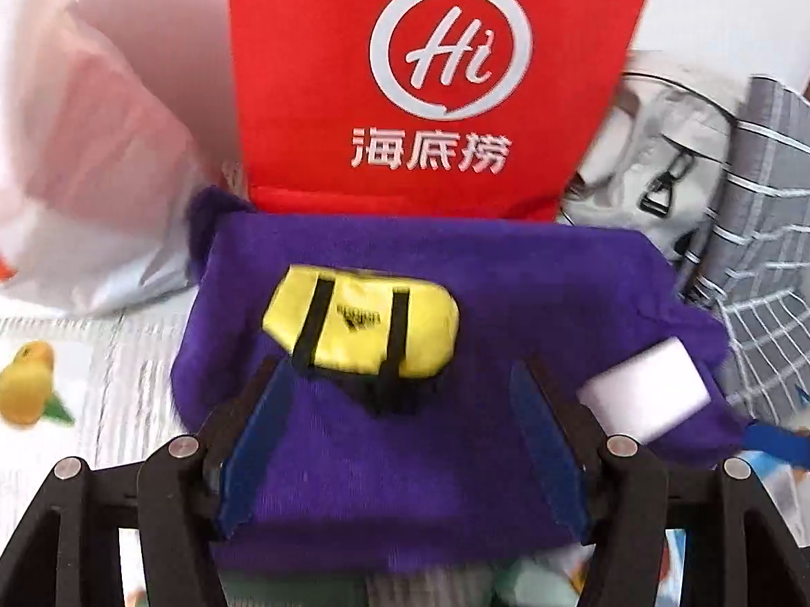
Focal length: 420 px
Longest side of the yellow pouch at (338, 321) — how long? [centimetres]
10.8 cm end to end.
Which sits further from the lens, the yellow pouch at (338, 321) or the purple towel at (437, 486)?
I'd go with the yellow pouch.
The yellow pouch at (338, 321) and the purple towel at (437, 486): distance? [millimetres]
They're about 109 mm apart.
